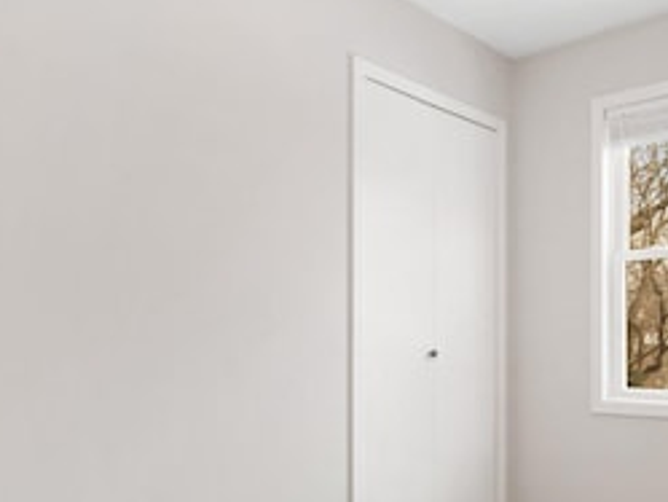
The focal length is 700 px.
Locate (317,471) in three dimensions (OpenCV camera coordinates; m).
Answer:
(-0.04, 0.85, 2.71)

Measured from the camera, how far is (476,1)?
10.5 ft

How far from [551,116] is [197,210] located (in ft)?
6.39

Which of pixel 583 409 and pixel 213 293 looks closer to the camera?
pixel 213 293

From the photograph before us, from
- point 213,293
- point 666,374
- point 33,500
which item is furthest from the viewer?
point 666,374

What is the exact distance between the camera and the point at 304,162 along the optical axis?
2791mm

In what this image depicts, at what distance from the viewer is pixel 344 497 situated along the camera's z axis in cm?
279

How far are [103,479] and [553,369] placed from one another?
2.11 meters

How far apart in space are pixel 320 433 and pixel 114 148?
3.98 feet

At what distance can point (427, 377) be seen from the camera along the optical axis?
3.19 m

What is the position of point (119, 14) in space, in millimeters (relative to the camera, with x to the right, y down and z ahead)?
(-581, -678, 2398)

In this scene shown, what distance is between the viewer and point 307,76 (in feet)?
9.32

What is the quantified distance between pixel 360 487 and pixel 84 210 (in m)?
1.45

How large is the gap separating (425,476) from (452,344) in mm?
632

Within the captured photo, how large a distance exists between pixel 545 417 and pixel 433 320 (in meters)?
0.82

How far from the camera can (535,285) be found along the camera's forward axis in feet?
11.5

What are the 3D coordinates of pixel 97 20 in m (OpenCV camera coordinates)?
(-0.63, -0.65, 2.35)

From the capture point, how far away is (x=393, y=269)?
309cm

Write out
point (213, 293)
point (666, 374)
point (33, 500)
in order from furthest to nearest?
point (666, 374) > point (213, 293) > point (33, 500)

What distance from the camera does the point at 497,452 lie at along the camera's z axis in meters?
3.48

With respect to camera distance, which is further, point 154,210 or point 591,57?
point 591,57

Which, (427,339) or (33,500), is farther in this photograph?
(427,339)

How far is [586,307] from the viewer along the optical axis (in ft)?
10.7
